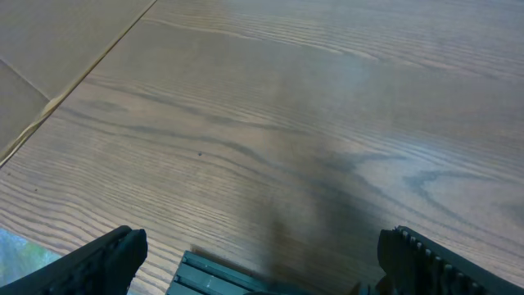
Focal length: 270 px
the tan board @ (260, 147) offset from gripper (L/R): left by 0.5cm
sensor-to-tan board @ (260, 147) distance: 39.1cm
